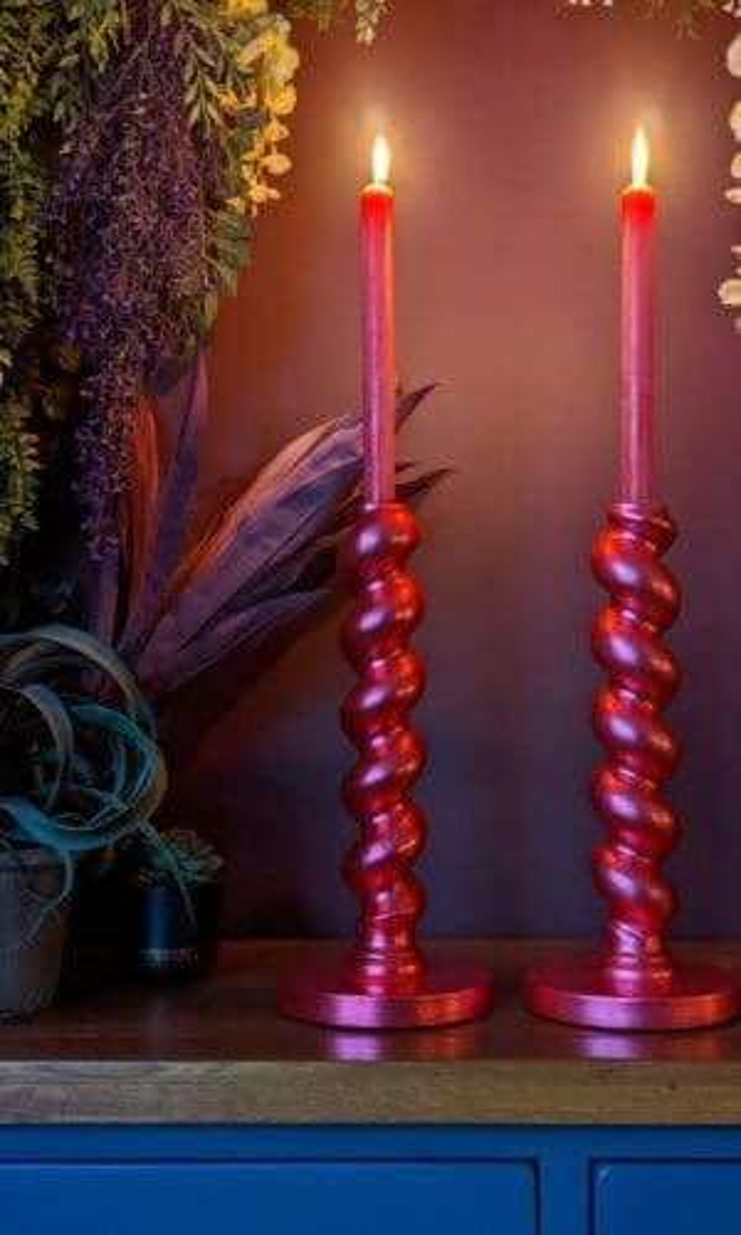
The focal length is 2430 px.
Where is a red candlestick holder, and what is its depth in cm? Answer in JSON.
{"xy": [384, 808], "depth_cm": 165.1}
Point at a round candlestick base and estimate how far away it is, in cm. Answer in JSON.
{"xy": [386, 1008], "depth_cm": 160.3}
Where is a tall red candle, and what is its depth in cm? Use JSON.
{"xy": [636, 332], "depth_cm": 165.0}
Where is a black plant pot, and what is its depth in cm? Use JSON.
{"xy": [174, 932], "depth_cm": 173.9}
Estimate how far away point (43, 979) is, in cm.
163.5
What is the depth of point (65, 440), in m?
1.813
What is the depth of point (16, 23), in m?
1.668
